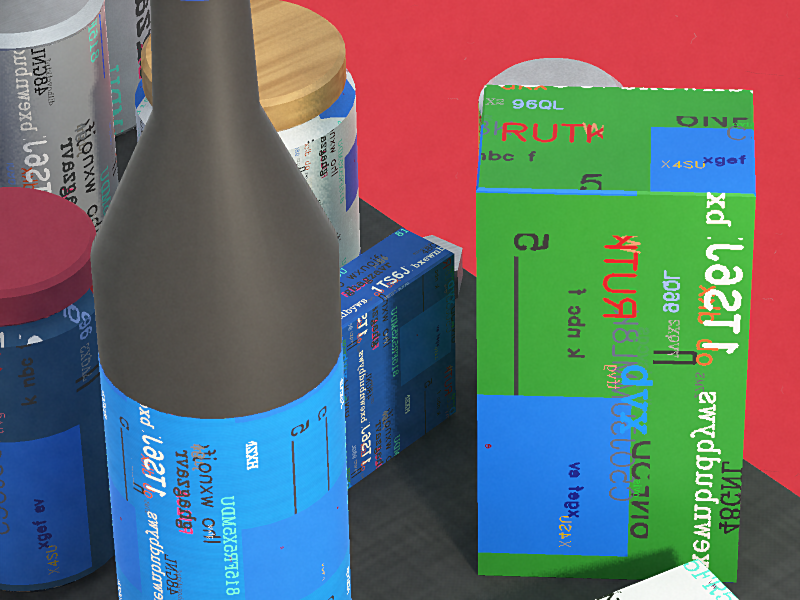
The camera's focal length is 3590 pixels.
[INFO] camera depth of point (353, 433): 1.284m.
[INFO] point (252, 64) depth value: 1.053m.
[INFO] the box located at (612, 328) observed depth: 1.189m.
[INFO] camera depth of point (210, 254): 1.062m.
[INFO] far object point (191, 593) vs point (438, 208): Point (438, 208).
[INFO] depth of point (641, 381): 1.201m.
[INFO] point (295, 234) camera distance: 1.074m.
[INFO] the box located at (612, 328) to point (295, 234) dist: 0.156m.
